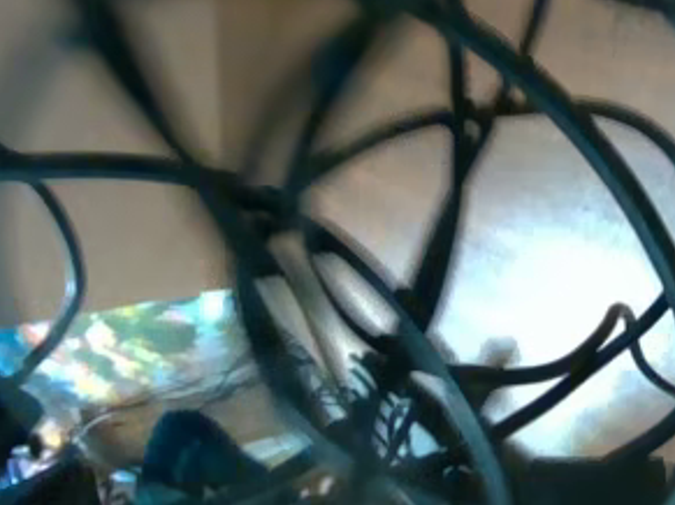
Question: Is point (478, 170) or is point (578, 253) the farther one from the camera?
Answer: point (478, 170)

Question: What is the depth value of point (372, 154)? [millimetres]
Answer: 580 millimeters

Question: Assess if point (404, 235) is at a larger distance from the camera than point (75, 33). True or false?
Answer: false

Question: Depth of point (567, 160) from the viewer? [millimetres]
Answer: 388 millimeters

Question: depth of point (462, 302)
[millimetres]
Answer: 500 millimeters

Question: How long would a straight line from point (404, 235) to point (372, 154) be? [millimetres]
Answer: 72 millimeters

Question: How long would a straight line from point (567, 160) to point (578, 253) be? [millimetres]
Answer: 50 millimeters

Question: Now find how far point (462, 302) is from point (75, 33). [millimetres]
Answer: 526 millimeters

